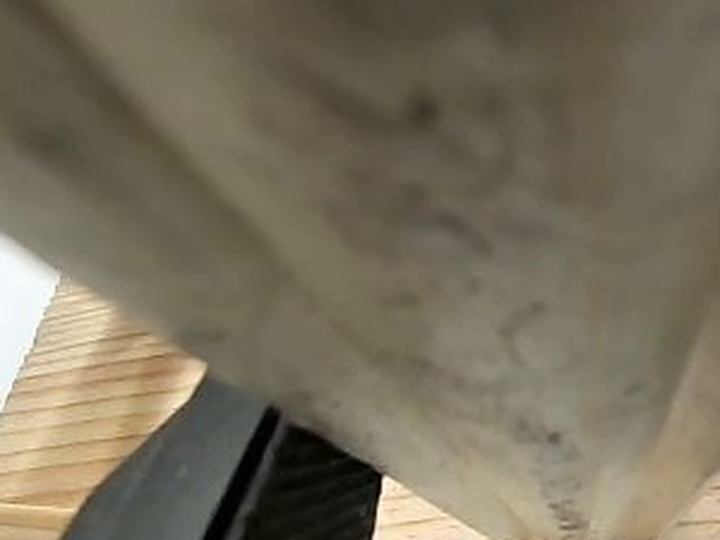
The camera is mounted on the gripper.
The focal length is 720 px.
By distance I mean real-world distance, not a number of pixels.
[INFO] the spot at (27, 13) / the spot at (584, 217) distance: 1.3 inches.
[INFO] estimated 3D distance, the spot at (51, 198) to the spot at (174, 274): 0.4 inches.
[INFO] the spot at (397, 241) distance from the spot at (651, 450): 1.5 inches.
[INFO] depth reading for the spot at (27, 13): 1.7 inches.
